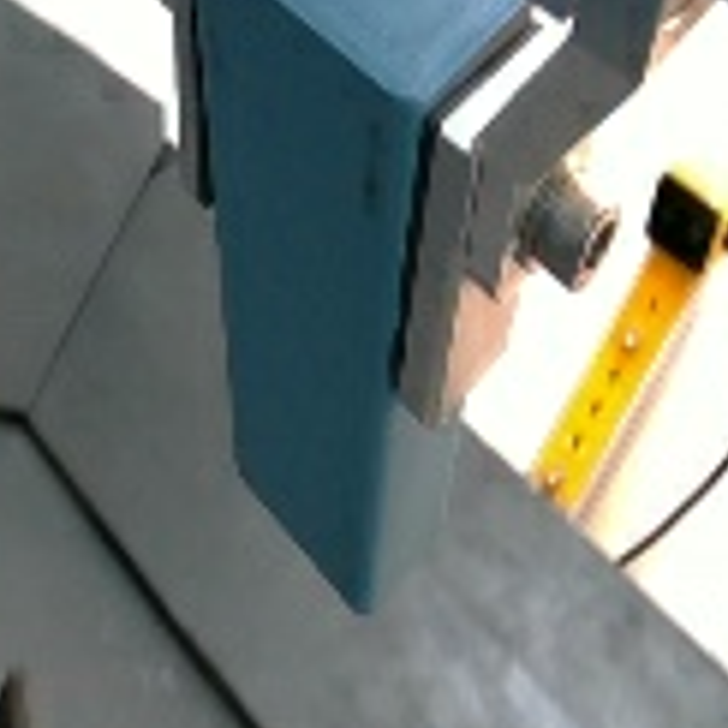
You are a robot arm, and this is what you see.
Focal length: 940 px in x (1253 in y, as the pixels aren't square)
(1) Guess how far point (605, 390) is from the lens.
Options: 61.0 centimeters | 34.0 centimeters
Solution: 61.0 centimeters
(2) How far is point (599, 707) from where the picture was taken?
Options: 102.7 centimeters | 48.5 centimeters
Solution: 48.5 centimeters
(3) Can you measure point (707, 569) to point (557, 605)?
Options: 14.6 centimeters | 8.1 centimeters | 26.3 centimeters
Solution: 14.6 centimeters
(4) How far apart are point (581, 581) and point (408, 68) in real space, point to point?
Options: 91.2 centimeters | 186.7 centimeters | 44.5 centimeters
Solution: 44.5 centimeters
